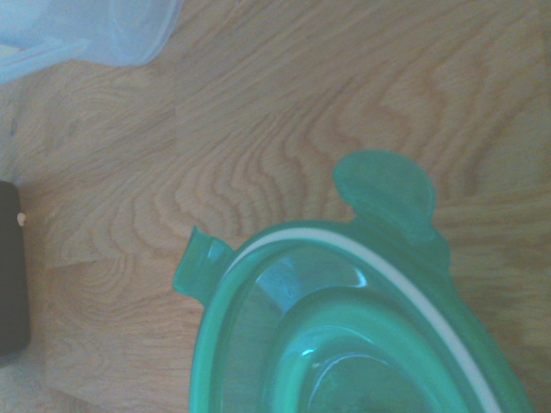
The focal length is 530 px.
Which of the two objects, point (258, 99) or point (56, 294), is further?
point (56, 294)

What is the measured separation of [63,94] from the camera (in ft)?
1.63

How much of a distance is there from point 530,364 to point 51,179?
18.72 inches

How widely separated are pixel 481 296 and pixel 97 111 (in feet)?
1.16

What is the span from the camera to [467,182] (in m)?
0.17

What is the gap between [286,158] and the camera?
24.3 centimetres

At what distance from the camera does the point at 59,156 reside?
50.4 centimetres

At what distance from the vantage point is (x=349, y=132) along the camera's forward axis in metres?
0.21

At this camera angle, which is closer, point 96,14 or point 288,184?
point 288,184

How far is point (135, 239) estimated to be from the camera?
369mm

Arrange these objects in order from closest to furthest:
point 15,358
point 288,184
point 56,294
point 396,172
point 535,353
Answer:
point 535,353
point 396,172
point 288,184
point 56,294
point 15,358

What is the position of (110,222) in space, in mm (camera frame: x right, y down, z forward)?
(-125, 12, 404)

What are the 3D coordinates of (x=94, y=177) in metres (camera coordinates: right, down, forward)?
(-0.148, -0.024, 0.433)

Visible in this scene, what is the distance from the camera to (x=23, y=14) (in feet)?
0.96

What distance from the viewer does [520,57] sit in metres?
0.16

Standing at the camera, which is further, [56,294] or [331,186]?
[56,294]

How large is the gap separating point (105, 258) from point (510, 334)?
0.32 metres

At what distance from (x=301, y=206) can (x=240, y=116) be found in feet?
0.22

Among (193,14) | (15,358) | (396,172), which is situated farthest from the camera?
(15,358)

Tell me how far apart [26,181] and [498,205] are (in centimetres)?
54.9

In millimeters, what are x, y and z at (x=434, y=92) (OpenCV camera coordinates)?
(54, -39, 181)

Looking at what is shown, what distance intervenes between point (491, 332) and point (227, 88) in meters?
0.18

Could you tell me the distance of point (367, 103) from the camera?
20.5cm
